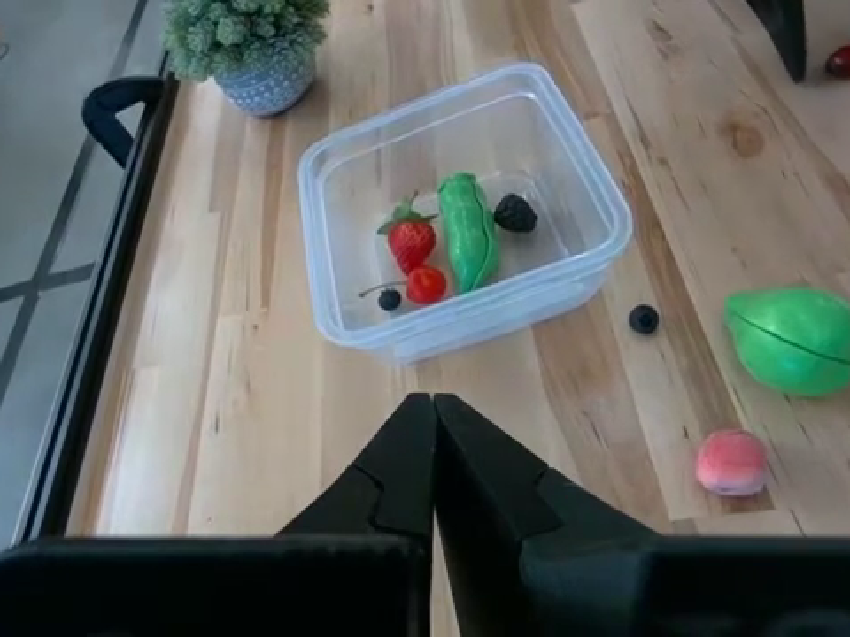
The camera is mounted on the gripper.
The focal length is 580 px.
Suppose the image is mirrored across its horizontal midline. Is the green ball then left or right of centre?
Right.
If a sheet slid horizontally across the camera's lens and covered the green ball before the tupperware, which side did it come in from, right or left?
Right.
